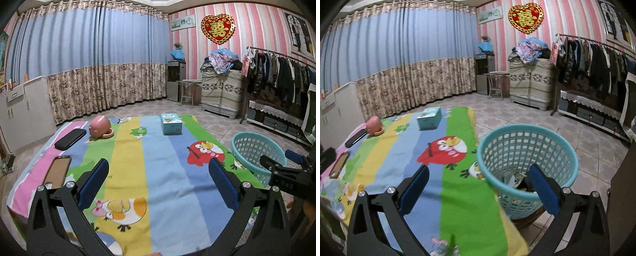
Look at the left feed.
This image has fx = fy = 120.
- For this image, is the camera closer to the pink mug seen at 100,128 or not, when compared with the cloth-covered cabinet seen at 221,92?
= Yep
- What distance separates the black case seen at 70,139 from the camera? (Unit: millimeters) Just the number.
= 394
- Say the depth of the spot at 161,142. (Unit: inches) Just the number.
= 16.1
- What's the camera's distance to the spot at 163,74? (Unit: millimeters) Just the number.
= 3007
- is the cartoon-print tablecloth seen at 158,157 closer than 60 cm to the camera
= Yep
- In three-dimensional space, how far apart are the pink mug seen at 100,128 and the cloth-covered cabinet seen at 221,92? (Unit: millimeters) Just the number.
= 2075
